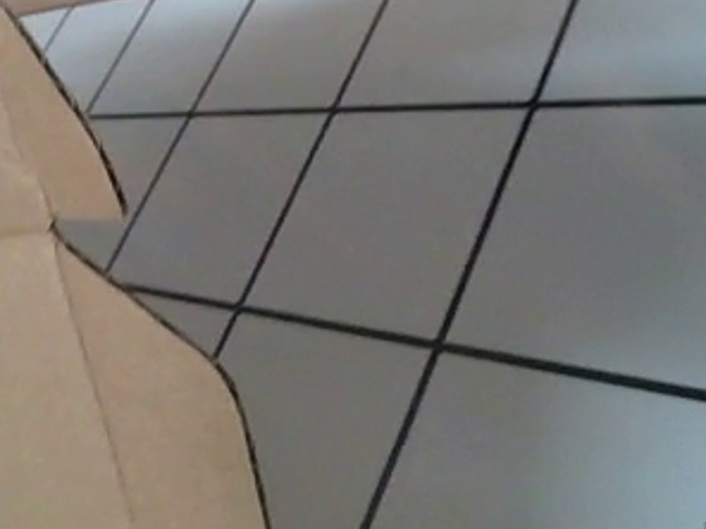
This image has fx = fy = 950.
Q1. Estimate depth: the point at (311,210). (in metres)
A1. 0.392 metres

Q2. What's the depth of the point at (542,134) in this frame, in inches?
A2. 13.5 inches

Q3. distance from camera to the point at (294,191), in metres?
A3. 0.406 metres

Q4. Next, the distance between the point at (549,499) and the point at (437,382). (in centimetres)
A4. 5.6 centimetres

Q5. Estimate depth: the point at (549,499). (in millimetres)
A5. 273 millimetres

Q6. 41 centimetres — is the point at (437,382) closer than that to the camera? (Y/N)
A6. Y

